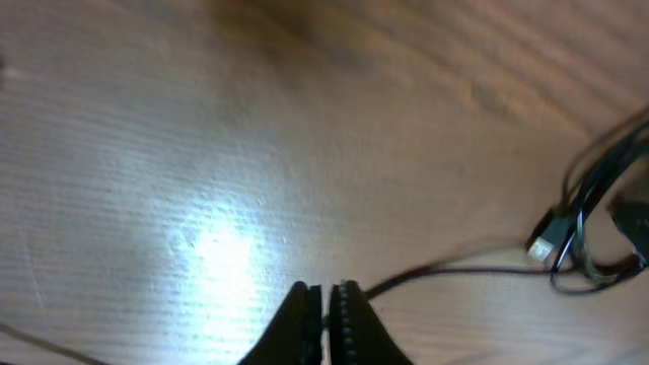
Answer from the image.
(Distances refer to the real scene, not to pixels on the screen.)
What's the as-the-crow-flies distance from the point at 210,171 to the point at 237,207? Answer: 2.3 cm
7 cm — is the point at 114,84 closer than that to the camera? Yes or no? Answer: no
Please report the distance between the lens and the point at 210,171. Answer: 15.5 cm
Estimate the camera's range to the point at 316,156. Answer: 16.6 cm
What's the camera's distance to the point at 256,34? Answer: 13.9 cm
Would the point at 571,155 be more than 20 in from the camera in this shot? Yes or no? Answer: no
